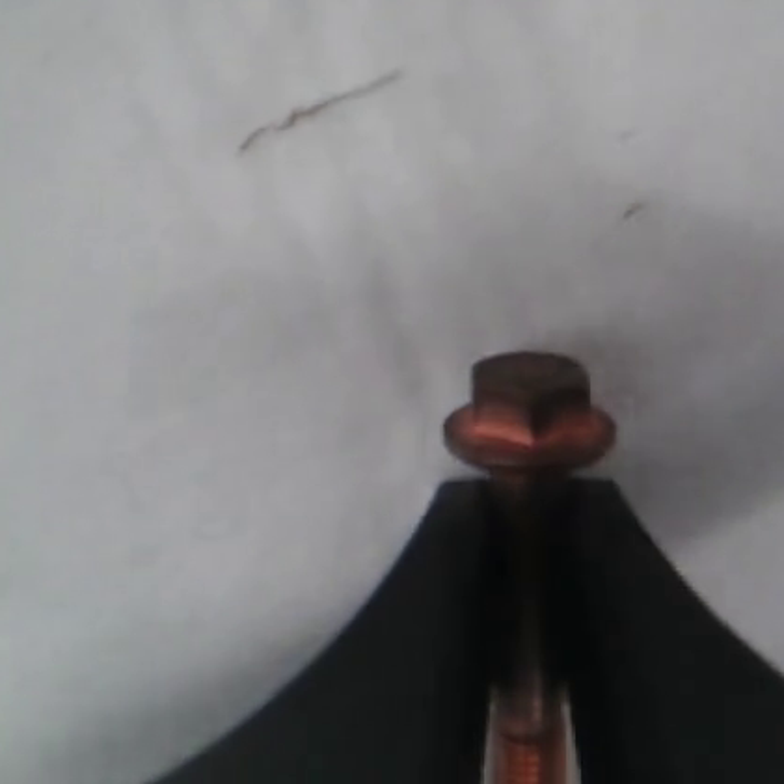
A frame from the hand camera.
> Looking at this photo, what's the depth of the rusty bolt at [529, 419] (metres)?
0.106 m
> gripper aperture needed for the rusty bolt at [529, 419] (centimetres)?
1.8 cm
